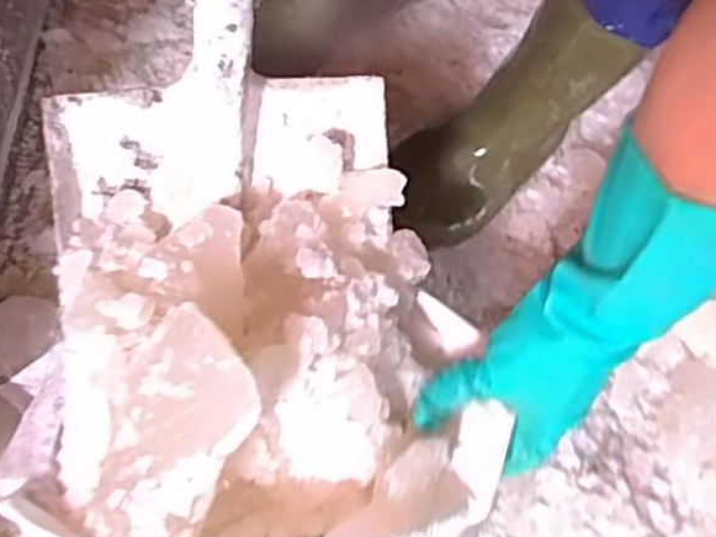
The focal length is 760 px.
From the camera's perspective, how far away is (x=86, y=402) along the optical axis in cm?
43.2

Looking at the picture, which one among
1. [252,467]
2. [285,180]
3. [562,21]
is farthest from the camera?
[562,21]

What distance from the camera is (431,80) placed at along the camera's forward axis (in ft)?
2.611

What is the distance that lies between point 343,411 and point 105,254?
0.172 meters

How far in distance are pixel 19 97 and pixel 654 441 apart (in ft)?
2.048

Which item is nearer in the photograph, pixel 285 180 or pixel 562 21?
pixel 285 180

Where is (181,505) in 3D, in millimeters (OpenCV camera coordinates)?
(-92, 119, 398)

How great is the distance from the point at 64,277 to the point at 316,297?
153 mm

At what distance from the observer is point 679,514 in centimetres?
64.2

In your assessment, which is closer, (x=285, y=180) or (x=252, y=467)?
(x=252, y=467)

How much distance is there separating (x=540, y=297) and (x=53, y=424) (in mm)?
303

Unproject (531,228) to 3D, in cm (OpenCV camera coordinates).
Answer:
(15.9, -4.2, 74.8)

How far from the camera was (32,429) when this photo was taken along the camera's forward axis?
18.50 inches

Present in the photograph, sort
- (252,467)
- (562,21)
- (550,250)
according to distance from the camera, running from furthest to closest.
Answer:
1. (550,250)
2. (562,21)
3. (252,467)

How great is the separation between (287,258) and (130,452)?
0.151 m

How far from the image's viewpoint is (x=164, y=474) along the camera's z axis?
39.2 centimetres

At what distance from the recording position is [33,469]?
17.78 inches

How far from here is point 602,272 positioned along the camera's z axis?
0.416 meters

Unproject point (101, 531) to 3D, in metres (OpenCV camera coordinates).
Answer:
(-0.133, 0.133, 0.395)

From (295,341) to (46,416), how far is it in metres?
0.173

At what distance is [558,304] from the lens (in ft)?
1.460

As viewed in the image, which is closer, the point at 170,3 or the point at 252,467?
the point at 252,467

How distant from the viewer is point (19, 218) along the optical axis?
643mm
